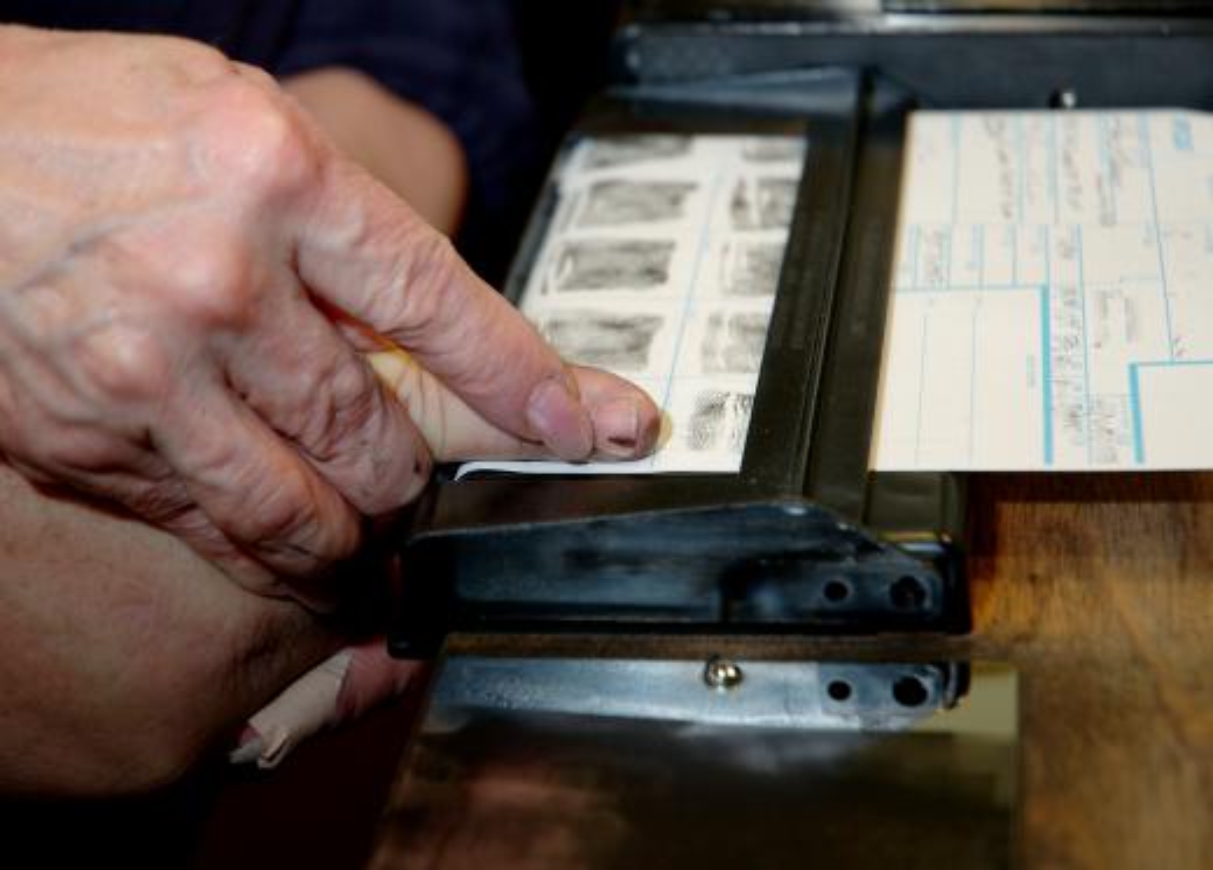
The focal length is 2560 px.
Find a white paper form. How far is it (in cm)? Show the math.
Position in the image: (668, 281)
Opposite edges: (635, 472), (691, 136)
Size in the image = sqrt((691 - 635)**2 + (472 - 136)**2) = 341 px
True size ~ 14.5 cm
Depth = focal length * true size / size in the image = 2560 * 14.5 / 341 = 108.9 cm
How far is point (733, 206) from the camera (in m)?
1.131
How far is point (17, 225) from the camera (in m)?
0.950
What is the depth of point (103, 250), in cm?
93.9
